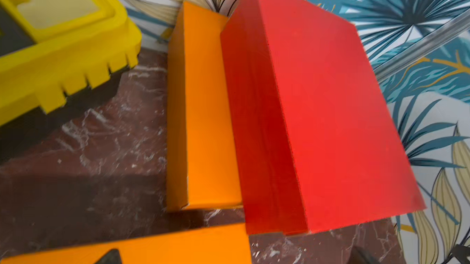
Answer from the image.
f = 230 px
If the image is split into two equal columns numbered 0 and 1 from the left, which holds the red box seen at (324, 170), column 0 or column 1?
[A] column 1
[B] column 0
[A] column 1
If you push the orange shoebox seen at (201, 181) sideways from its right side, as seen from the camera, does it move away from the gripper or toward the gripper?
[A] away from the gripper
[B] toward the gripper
[A] away from the gripper
